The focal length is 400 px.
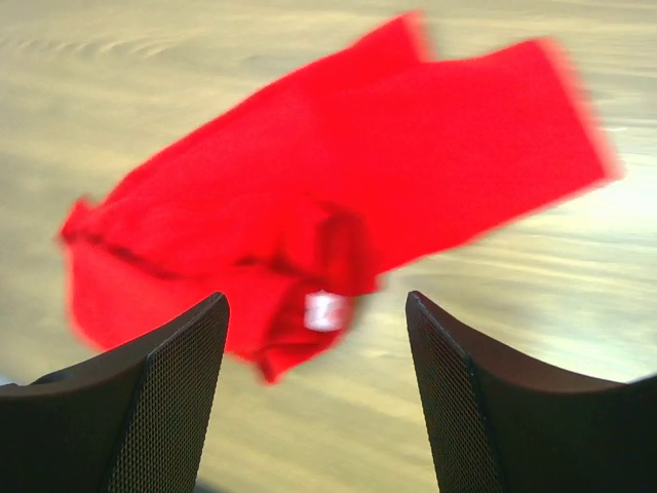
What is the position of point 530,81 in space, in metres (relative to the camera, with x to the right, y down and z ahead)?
(0.122, -0.103, 0.245)

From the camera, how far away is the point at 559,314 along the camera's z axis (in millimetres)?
268

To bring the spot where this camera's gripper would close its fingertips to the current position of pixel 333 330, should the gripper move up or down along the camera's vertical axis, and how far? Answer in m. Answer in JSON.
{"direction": "down", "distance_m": 0.041}

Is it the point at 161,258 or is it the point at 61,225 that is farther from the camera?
the point at 61,225

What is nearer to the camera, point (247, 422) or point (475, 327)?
point (475, 327)

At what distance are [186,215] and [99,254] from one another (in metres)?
0.095

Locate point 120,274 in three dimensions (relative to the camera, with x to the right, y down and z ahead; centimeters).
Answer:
(-17.4, 2.2, 33.1)

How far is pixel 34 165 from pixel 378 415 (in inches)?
17.07

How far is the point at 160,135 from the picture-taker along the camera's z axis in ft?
1.196

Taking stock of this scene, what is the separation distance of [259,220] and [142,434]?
22.6cm

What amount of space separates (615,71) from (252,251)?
26.1 cm

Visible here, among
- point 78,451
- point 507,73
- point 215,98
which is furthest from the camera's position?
point 215,98

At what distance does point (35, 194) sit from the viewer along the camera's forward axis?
432 millimetres

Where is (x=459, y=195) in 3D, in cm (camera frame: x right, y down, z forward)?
(8.6, -3.6, 27.1)

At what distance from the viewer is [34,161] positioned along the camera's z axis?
0.427 m

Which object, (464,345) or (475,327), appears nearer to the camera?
(464,345)

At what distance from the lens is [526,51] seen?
24.3 centimetres

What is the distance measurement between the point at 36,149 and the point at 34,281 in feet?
0.481

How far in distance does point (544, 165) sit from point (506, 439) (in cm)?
23.8

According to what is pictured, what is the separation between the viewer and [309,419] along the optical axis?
345 millimetres

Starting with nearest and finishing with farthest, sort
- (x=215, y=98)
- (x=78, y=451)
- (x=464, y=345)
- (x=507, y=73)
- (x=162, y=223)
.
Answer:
(x=78, y=451) → (x=464, y=345) → (x=507, y=73) → (x=162, y=223) → (x=215, y=98)

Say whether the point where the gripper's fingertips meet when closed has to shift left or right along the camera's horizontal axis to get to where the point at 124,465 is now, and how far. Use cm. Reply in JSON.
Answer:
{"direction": "left", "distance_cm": 3.3}

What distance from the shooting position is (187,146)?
33.1 cm

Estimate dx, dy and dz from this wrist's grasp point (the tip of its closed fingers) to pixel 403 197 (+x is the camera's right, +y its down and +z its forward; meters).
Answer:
(0.057, -0.055, 0.133)

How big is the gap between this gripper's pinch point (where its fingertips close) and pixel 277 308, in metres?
0.132

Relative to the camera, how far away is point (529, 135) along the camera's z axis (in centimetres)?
25.5

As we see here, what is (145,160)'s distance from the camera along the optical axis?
37.4 centimetres
